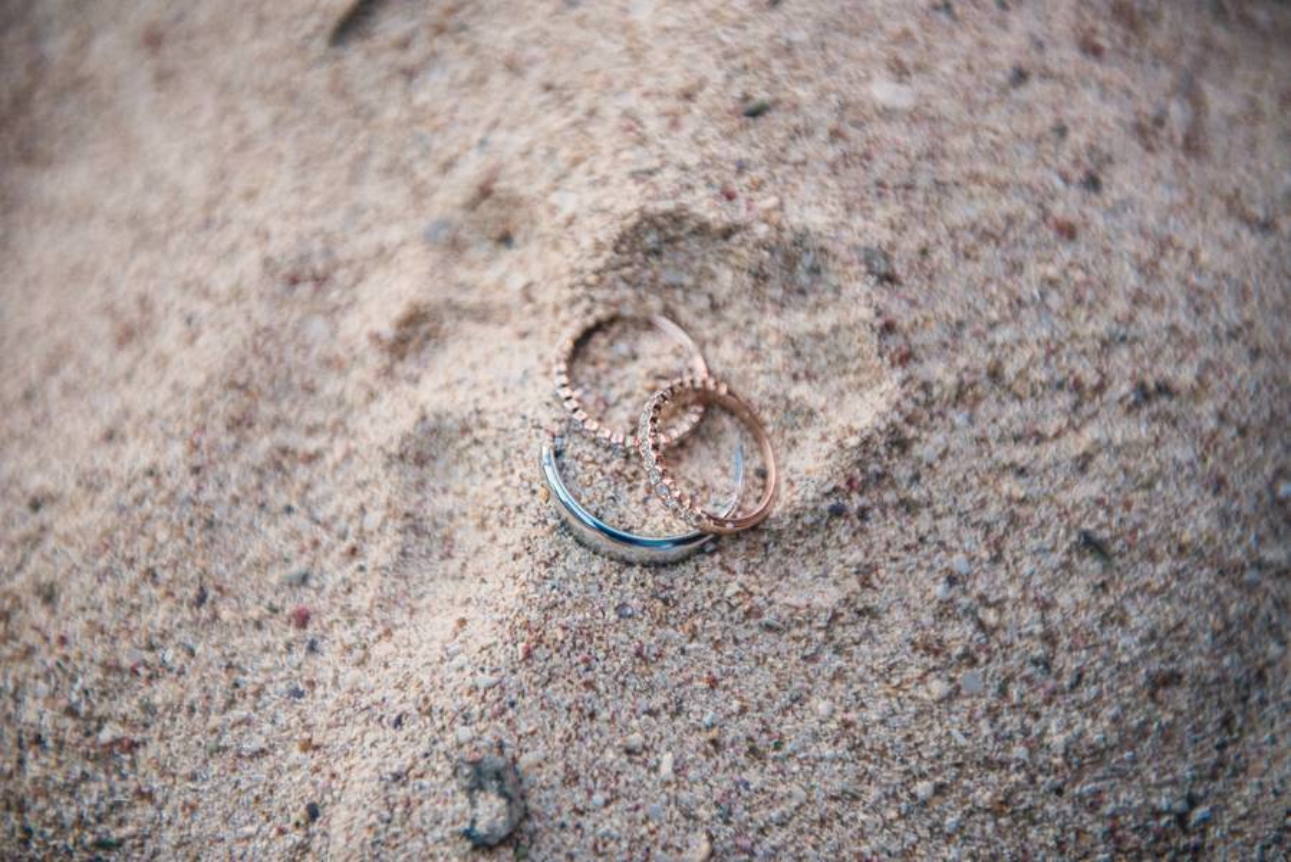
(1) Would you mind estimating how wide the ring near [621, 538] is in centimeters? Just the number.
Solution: 1.9
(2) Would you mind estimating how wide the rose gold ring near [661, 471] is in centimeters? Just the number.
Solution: 1.9
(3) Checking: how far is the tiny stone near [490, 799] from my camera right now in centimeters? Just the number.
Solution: 12.8
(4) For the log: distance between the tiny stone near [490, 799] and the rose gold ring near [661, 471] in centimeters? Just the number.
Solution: 4.1
